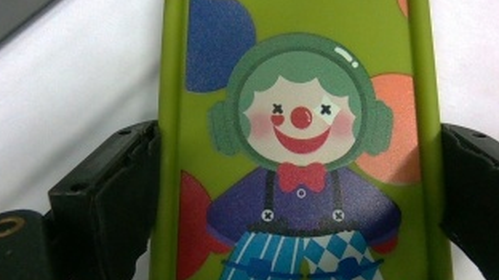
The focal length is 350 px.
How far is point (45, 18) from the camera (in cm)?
10.8
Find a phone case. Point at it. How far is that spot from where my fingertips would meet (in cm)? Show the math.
Where the fingertips would meet: pixel (293, 154), depth ≈ 11.4 cm
Phone case: pixel (298, 239), depth ≈ 7.9 cm
Ahead = object depth − fingertip depth = 7.9 − 11.4 = -3.5 cm
Right of the fingertips ≈ -0.2 cm
Down from the fingertips ≈ 1.7 cm
Distance = √(ahead² + right² + down²) = √((-3.5)² + (-0.2)² + 1.7²) = 3.9 cm
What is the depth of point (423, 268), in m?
0.08
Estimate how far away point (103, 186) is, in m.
0.06
